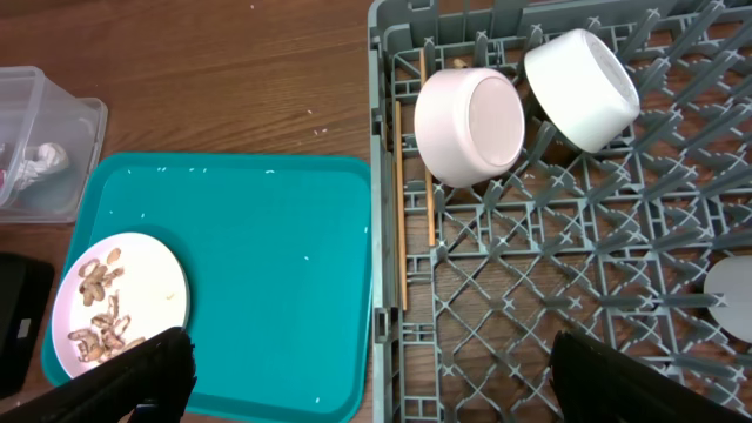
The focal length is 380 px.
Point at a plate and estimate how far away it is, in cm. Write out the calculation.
Location: (149, 288)
Edge pixels: (51, 325), (179, 266)
Apparent size = sqrt((179 - 51)**2 + (325 - 266)**2) = 141 px
Real size ~ 18.4 cm
Distance = focal length * real size / apparent size = 380 * 18.4 / 141 = 49.6 cm
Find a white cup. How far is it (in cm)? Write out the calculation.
Location: (578, 78)
Edge pixels: (550, 41), (616, 135)
Apparent size = sqrt((616 - 550)**2 + (135 - 41)**2) = 115 px
Real size ~ 10.4 cm
Distance = focal length * real size / apparent size = 380 * 10.4 / 115 = 34.4 cm
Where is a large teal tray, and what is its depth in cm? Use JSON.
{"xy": [260, 217], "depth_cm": 47.6}
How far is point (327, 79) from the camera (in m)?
0.514
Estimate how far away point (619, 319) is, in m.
0.366
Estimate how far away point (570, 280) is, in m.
0.380
